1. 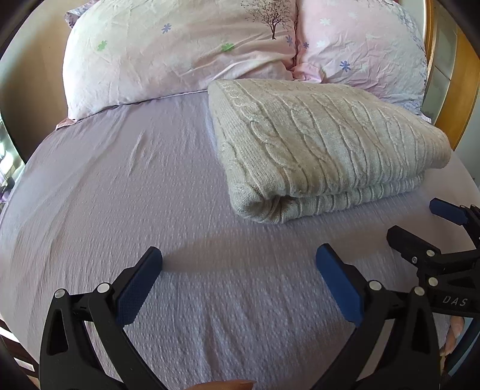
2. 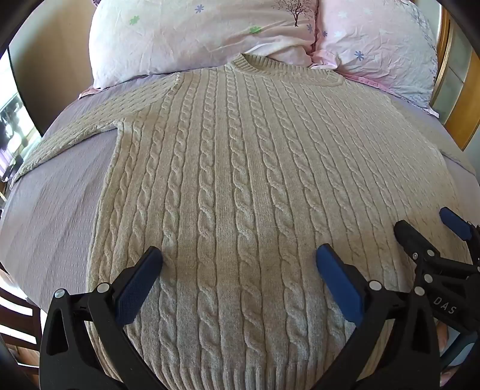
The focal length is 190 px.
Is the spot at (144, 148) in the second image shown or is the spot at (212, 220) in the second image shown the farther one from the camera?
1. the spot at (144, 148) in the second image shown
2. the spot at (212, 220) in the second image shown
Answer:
1.
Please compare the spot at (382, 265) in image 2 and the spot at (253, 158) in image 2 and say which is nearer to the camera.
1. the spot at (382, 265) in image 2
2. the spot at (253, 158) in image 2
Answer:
1.
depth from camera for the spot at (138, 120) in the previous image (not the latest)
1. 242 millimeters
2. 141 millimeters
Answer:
1.
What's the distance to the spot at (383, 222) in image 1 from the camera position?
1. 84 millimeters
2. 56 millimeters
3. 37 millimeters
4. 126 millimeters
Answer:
4.
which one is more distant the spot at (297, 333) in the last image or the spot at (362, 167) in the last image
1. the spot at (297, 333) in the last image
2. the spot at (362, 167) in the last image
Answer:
2.
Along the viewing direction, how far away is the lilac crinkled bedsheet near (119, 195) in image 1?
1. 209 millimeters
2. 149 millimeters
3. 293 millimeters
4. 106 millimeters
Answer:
2.
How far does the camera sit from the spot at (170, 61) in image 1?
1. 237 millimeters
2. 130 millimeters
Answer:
1.
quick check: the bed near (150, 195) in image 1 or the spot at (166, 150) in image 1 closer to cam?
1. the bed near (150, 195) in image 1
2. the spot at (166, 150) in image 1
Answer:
1.
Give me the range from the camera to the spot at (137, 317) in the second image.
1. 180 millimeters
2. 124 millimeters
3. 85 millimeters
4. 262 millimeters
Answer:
3.
